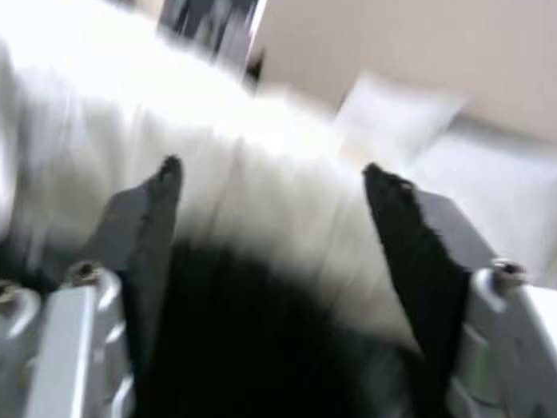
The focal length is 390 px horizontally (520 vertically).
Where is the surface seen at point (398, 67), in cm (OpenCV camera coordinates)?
(61.3, -55.1, 204.9)

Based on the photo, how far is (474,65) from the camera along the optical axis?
72.44 inches

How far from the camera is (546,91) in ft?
5.07

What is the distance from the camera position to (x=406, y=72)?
203.8 cm

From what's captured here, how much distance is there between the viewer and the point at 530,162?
145.5 centimetres

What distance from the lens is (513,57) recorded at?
1.68m

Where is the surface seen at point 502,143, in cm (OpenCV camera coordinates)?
(89.6, -20.1, 163.7)

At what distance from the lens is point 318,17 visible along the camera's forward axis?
2221 millimetres

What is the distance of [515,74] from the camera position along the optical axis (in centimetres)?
165.9

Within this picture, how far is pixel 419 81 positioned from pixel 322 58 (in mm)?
521

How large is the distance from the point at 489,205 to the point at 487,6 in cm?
90.3

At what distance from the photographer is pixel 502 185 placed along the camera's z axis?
135.8 centimetres

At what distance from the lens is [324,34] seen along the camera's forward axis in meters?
2.19

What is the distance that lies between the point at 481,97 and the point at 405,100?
0.33 meters

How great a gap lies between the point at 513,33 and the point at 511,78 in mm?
153

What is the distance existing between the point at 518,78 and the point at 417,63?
1.590ft

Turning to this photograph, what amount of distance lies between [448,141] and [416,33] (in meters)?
0.51

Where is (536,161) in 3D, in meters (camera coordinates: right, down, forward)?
(0.924, -0.132, 1.473)
